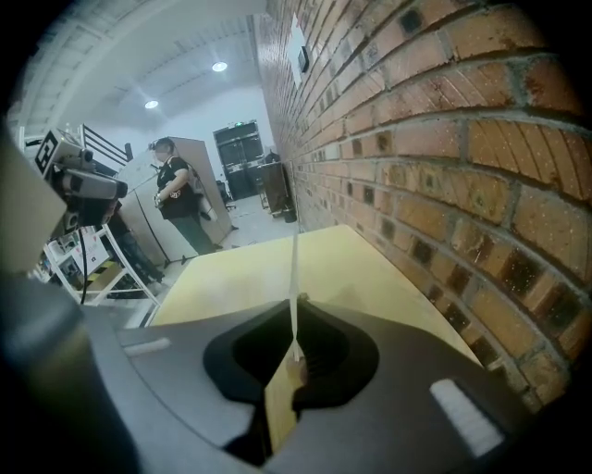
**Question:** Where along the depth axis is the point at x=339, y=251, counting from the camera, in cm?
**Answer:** 37.3cm

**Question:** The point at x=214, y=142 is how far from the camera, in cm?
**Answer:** 408.5cm

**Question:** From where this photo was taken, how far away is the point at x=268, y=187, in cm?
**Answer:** 248.4cm

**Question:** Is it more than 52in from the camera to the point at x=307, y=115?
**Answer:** nope

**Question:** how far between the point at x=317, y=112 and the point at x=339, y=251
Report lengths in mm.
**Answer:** 533mm

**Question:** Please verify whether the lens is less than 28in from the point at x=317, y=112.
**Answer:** yep

